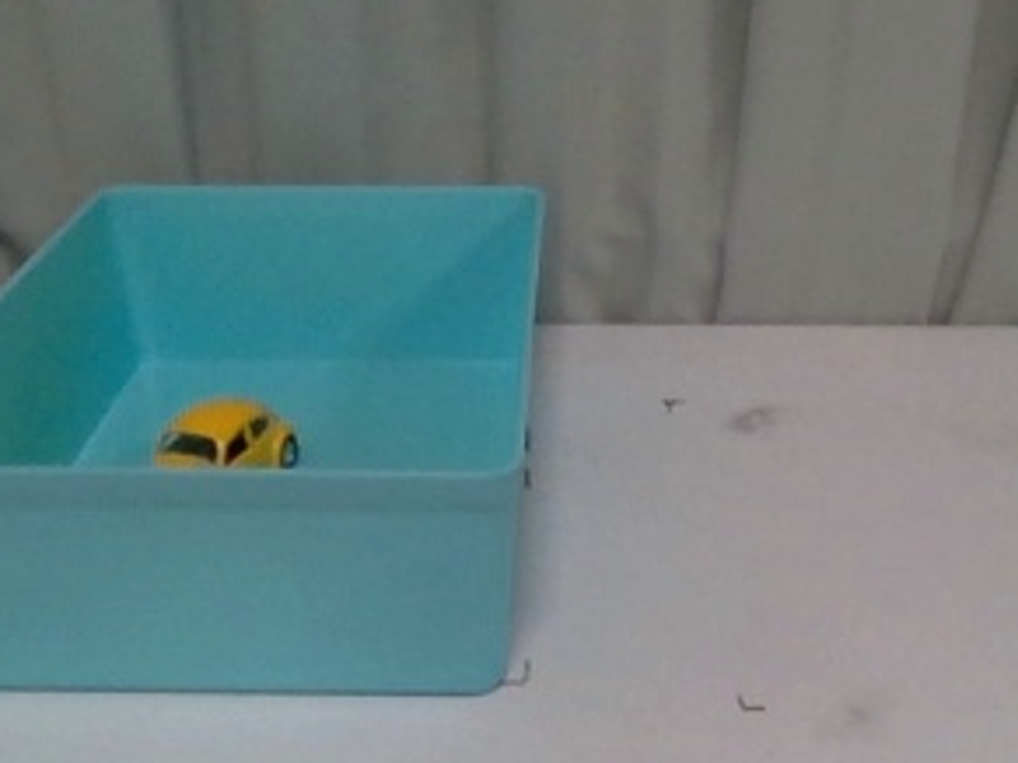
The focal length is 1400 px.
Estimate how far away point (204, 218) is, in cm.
72.0
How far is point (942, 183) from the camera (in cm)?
71.2
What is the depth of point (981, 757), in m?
0.497
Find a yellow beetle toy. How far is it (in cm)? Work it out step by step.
Position in the image: (232, 439)
Edges: (166, 432), (295, 432)
Size in the image = 295 - 166 = 129 px
True size ≈ 5.7 cm
Depth = focal length * true size / size in the image = 1400 * 5.7 / 129 = 61.9 cm
